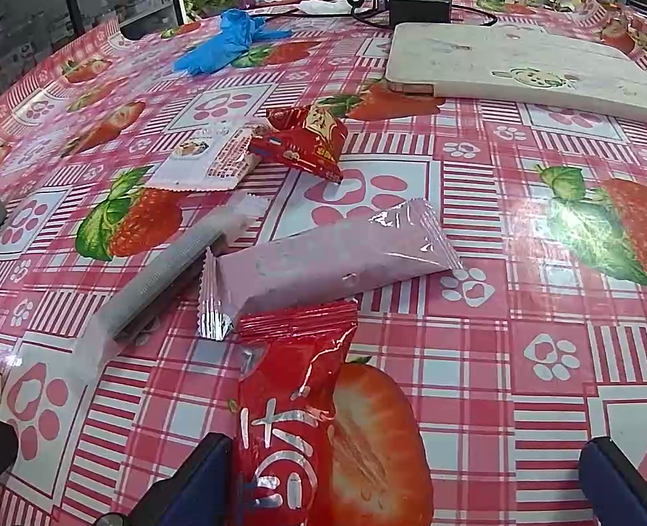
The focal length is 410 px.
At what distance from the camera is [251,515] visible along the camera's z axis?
0.272 feet

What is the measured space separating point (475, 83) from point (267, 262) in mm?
193

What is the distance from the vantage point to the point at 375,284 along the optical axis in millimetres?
142

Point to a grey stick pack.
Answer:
(166, 280)

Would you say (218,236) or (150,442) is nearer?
(150,442)

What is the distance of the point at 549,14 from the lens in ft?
1.423

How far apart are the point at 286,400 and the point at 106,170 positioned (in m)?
0.243

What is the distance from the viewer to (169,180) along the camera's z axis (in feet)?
0.645

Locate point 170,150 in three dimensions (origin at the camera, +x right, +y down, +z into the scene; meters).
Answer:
(-0.105, -0.077, 0.256)

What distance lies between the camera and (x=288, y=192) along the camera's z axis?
0.193 meters

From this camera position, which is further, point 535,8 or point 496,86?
point 535,8

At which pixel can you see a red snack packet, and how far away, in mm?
(284,465), 87 mm

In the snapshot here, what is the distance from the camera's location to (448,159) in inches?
7.70

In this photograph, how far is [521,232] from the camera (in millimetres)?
154

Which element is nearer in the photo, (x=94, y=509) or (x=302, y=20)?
(x=94, y=509)

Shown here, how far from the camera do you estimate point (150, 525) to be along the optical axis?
6.5 cm

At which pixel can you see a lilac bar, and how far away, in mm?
[324,267], 139 mm

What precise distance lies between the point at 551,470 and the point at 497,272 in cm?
7.6

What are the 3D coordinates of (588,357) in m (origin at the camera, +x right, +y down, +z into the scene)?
(0.087, 0.030, 0.112)

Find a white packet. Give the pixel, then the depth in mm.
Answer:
(212, 161), 198 mm

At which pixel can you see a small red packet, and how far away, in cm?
(304, 141), 18.0 cm

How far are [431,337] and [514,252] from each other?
0.052 m

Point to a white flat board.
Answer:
[529, 69]
